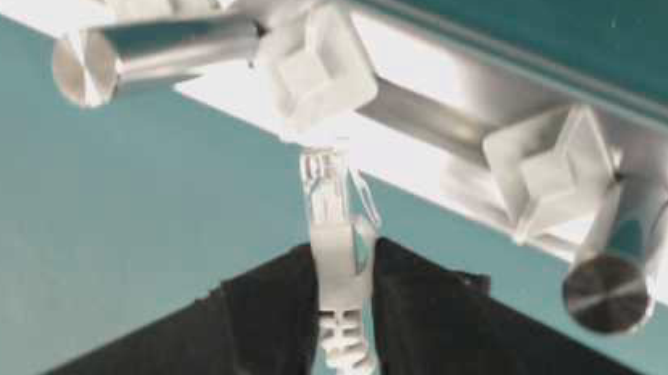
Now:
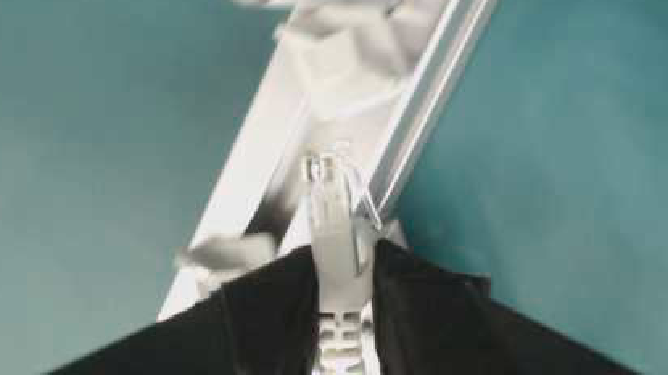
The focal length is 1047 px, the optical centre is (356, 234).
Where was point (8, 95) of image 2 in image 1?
out of view
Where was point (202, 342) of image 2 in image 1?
on the gripper
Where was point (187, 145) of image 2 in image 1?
out of view
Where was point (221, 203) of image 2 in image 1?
out of view
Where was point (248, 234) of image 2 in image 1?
out of view
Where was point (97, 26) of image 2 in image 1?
out of view
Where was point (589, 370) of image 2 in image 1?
on the gripper
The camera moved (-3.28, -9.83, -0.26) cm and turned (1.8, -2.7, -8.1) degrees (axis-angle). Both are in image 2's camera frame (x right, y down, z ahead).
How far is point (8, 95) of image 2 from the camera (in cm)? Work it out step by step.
Same point in image 1: out of view, so can't triangulate
Depth: about 27.6 cm
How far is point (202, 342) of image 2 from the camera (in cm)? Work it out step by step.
Same point in image 1: it moves with the camera, so can't triangulate
Depth: about 10.1 cm
